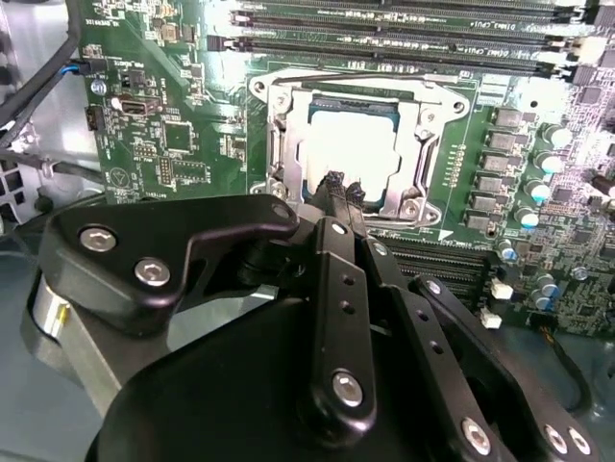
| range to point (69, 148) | 9 inches |
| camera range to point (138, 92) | 8 inches |
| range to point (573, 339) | 9 inches |
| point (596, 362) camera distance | 8 inches |
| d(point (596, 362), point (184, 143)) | 10 inches |
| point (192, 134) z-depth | 8 inches |
